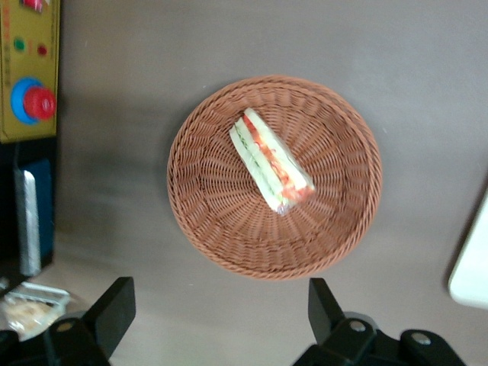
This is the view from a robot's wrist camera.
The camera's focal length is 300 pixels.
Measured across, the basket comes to 29.1 centimeters.
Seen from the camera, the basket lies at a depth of 47.3 centimeters.
